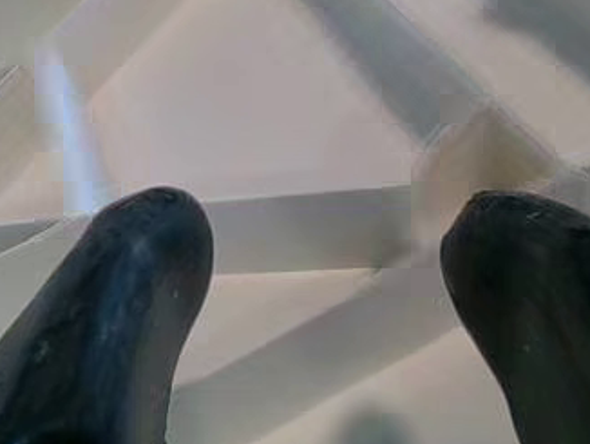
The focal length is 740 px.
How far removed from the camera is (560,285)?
74 millimetres

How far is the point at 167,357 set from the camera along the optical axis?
8.0 centimetres

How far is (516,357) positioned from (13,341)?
54mm

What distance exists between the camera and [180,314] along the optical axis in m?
0.09

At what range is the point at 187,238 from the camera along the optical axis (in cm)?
8.9

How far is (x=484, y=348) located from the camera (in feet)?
0.32

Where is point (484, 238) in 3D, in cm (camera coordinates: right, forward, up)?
(2.3, 9.2, -0.2)

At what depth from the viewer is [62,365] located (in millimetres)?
64

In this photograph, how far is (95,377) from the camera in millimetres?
64

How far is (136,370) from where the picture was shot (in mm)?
70

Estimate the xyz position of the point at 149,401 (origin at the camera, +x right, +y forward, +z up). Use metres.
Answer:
(-0.014, 0.073, -0.017)

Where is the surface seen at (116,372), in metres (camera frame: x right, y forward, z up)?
(-0.016, 0.066, -0.013)

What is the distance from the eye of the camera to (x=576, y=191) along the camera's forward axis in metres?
0.13
